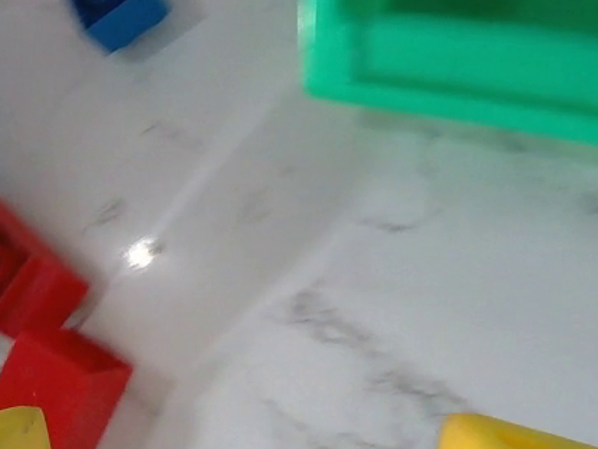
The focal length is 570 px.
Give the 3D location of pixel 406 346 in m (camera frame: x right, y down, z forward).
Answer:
(0.034, 0.039, 0.187)

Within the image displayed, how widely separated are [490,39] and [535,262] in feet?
0.236

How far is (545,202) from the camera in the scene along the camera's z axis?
0.610ft

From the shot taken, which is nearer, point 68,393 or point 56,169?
point 68,393

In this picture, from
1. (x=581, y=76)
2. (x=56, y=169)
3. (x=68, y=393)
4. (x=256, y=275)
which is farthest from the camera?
(x=56, y=169)

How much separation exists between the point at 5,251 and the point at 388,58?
0.150 metres

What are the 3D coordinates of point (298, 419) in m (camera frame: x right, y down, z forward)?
(-0.001, 0.065, 0.190)

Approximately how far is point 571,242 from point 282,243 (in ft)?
0.299

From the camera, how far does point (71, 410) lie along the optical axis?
174 mm

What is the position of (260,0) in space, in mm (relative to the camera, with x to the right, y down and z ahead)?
(-15, -86, 218)

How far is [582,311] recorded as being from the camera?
179 millimetres

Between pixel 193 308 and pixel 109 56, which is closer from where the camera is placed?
pixel 193 308

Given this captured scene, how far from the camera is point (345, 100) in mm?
177

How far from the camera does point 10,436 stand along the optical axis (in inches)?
2.99

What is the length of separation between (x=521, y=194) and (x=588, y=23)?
0.059m

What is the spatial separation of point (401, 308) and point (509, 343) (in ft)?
0.110

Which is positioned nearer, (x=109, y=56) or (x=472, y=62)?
(x=472, y=62)

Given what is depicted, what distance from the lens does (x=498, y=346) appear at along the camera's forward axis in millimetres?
182

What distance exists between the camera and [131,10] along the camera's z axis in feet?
0.680

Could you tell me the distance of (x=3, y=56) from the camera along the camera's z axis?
9.44 inches

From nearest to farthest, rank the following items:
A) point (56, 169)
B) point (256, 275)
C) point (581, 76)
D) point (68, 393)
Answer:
point (581, 76), point (68, 393), point (256, 275), point (56, 169)

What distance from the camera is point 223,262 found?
0.204m

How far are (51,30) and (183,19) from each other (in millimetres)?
63
